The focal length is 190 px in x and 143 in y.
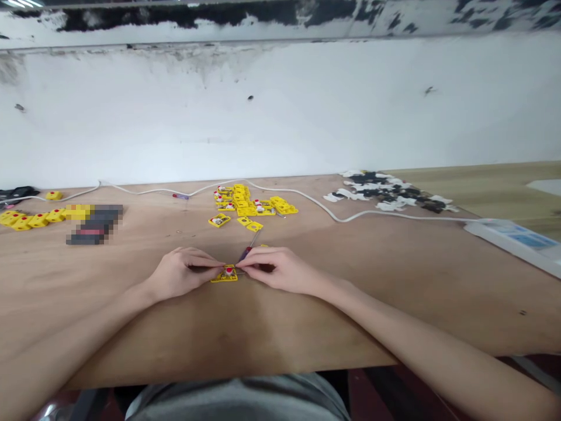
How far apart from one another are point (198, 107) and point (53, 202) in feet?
1.89

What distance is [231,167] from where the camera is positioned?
2.012ft

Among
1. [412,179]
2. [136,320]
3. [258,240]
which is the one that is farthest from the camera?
[412,179]

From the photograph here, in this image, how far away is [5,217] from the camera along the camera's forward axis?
10.21 inches

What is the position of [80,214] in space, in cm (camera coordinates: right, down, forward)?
(-52.4, 1.3, 34.7)

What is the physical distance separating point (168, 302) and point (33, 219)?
47.2 cm

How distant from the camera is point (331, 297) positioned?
12.03 inches

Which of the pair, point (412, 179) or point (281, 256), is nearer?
point (281, 256)

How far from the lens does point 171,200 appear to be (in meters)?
0.47

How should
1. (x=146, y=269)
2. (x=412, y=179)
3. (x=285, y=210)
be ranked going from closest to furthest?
(x=146, y=269) → (x=285, y=210) → (x=412, y=179)

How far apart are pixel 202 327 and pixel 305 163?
66.3 cm

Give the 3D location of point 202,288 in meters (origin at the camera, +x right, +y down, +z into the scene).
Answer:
(-0.126, 0.180, 0.294)

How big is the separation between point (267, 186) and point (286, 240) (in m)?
0.28

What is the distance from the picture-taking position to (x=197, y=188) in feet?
1.81

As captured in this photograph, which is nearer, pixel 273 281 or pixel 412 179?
pixel 273 281

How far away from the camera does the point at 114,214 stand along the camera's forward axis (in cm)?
39.1

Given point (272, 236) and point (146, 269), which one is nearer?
point (146, 269)

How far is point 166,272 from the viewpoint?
243mm

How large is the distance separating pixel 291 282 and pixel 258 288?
69mm

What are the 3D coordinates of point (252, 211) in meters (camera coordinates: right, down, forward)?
(-0.071, 0.003, 0.497)

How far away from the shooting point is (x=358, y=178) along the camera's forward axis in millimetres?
796

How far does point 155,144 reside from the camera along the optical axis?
446 millimetres

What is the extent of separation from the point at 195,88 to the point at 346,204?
1.814 feet
